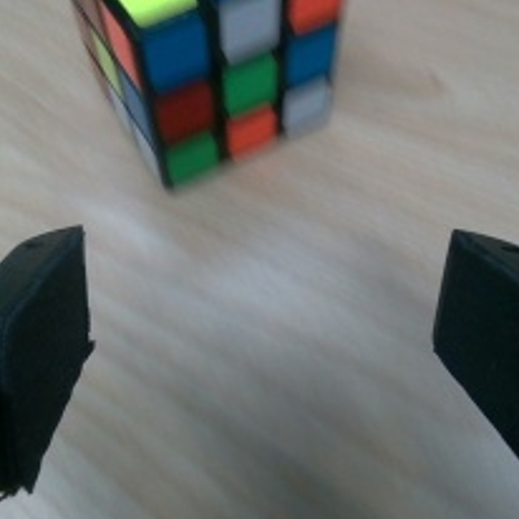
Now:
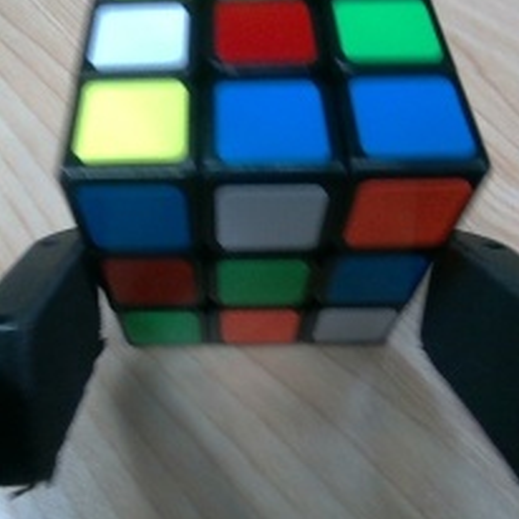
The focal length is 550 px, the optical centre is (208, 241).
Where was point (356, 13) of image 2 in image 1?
out of view
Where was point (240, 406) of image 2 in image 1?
out of view
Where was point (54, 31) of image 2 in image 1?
out of view
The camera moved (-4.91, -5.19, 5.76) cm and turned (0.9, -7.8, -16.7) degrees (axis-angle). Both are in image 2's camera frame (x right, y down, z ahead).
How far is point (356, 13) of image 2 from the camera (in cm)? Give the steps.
In image 1: out of view, so can't triangulate
Depth by eye ≈ 7.3 cm
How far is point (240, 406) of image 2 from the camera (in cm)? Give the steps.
In image 1: out of view, so can't triangulate
Depth by eye ≈ 10.9 cm
